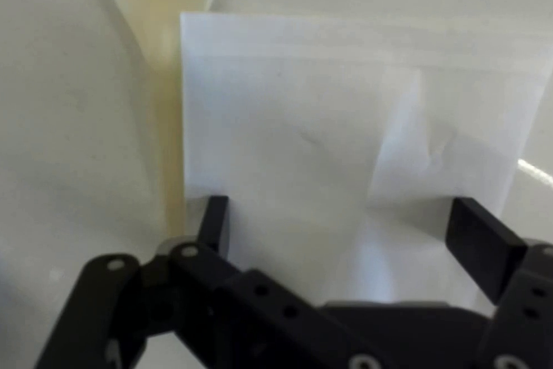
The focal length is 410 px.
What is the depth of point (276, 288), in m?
0.09
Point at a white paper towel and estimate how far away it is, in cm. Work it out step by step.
Location: (357, 118)
Opposite edges: (185, 154), (514, 168)
Size in the image = √((514 - 185)² + (168 - 154)²) = 329 px
Physical size ≈ 12.0 cm
Distance from the camera = focal length × physical size / size in the image = 410 × 12.0 / 329 = 15.0 cm
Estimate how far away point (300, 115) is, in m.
0.14
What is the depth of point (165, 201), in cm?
16.0
